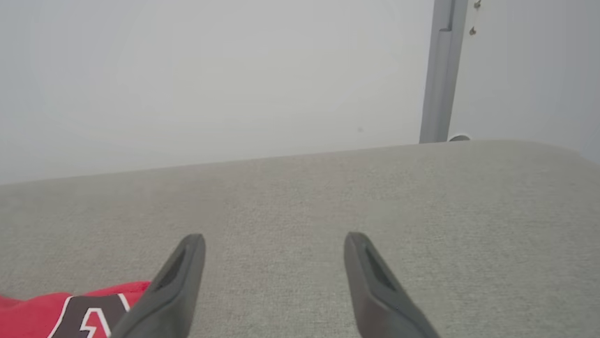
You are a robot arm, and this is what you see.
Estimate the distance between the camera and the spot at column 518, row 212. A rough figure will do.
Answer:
Approx. 31 centimeters.
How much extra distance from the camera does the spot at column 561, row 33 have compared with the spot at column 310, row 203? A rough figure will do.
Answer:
Approx. 27 centimeters.
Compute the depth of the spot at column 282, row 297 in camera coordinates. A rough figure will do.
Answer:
Approx. 25 centimeters.
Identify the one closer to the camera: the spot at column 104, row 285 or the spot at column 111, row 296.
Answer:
The spot at column 111, row 296.
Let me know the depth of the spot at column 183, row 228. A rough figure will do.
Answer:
Approx. 32 centimeters.
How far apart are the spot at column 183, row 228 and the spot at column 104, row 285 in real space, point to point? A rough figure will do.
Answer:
Approx. 8 centimeters.
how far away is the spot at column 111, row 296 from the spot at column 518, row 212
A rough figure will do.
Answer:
Approx. 33 centimeters.
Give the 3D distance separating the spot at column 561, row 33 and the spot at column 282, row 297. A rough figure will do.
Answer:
Approx. 67 centimeters.
